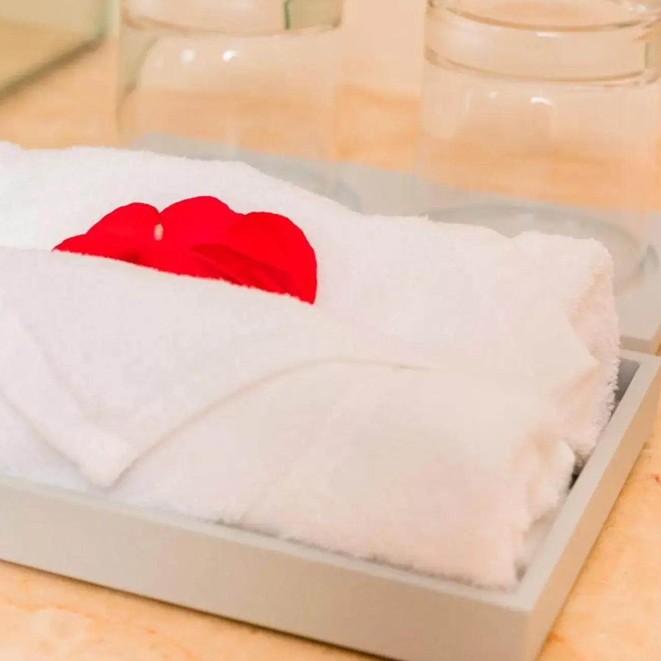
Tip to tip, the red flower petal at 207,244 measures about 66 mm.
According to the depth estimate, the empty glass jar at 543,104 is 735 mm from the camera.
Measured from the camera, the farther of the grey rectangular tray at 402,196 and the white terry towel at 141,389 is the grey rectangular tray.
